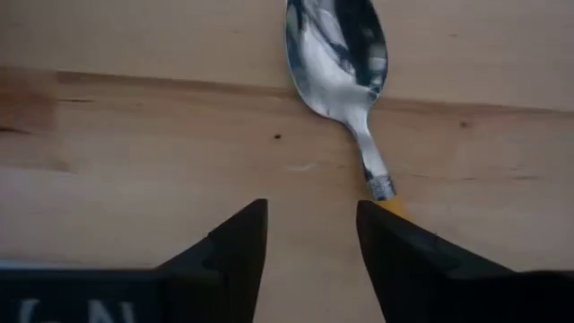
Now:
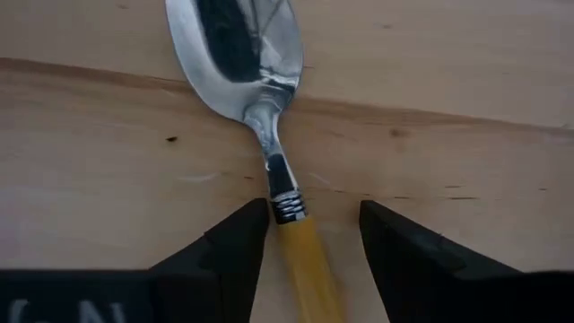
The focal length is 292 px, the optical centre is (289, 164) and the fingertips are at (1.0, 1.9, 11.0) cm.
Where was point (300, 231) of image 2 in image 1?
[391, 207]
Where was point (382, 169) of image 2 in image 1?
[454, 155]
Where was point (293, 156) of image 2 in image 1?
[381, 147]
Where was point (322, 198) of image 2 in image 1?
[405, 182]
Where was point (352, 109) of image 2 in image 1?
[426, 106]
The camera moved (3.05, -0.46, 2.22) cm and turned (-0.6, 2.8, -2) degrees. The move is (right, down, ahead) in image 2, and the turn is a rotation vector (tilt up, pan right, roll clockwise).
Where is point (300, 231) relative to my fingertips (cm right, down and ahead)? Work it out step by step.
In image 1: (391, 207)
Lens distortion: small
With the camera's turn undone = (391, 207) rotated by (0.6, -2.8, 2) degrees = (374, 206)
Disparity in x = 374 - 300 = 74 px
Pixels from centre = 374 - 289 = 85 px
Depth = (focal length * move right - pixels from centre * move ahead) / disparity = (292 * 3.05 - 85 * 2.22) / 74 = (890.6 - 188.7) / 74 = 701.9 / 74 = 9.5 cm
Right of the camera = (x - centre x) * depth / focal length = (300 - 289) * 9.5 / 292 = 0.4 cm
Down from the camera = (y - centre y) * depth / focal length = (231 - 164) * 9.5 / 292 = 2.2 cm
Offset = (right, down, depth) - fingertips = (0.4, 2.2, 9.5) - (1.0, 1.9, 11.0) = (-0.6, 0.3, -1.5) cm
Between the fingers? yes
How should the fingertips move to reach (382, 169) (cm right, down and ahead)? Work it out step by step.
In image 1: (454, 155)
Lens distortion: small
With the camera's turn undone = (454, 155) rotated by (0.6, -2.8, 2) degrees = (436, 158)
Disparity in x = 436 - 382 = 54 px
Pixels from centre = 436 - 289 = 147 px
Depth = (focal length * move right - pixels from centre * move ahead) / disparity = (292 * 3.05 - 147 * 2.22) / 54 = (890.6 - 326.34) / 54 = 564.26 / 54 = 10.4 cm
Right of the camera = (x - centre x) * depth / focal length = (382 - 289) * 10.4 / 292 = 3.3 cm
Down from the camera = (y - centre y) * depth / focal length = (169 - 164) * 10.4 / 292 = 0.2 cm
Offset = (right, down, depth) - fingertips = (3.3, 0.2, 10.4) - (1.0, 1.9, 11.0) = (2.3, -1.7, -0.6) cm
Between the fingers? maybe
